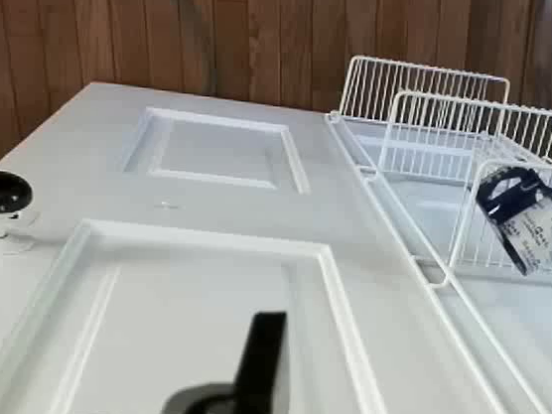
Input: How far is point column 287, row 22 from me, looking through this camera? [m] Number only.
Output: 1.27
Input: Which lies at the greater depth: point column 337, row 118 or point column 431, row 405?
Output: point column 337, row 118
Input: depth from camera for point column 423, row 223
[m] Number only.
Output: 0.74
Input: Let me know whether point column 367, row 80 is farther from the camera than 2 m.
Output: No.
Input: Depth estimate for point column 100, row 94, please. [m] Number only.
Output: 1.21
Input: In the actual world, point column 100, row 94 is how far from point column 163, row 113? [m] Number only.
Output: 0.16
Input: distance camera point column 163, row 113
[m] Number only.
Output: 1.11
